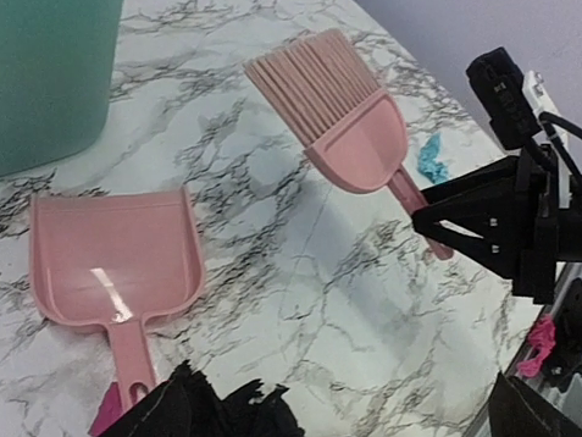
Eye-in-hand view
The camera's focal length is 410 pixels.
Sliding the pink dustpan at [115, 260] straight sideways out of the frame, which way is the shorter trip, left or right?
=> Left
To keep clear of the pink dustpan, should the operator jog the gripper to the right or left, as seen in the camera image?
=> Right
